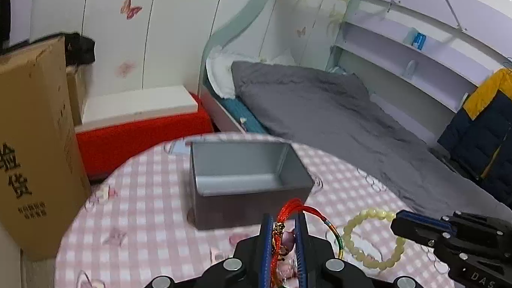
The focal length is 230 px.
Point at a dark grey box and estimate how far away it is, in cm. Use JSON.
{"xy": [239, 180], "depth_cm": 34.3}
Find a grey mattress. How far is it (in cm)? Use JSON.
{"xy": [329, 112], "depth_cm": 119.0}
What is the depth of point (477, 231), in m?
0.15
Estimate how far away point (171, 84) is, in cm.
126.3
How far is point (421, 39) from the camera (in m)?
1.26
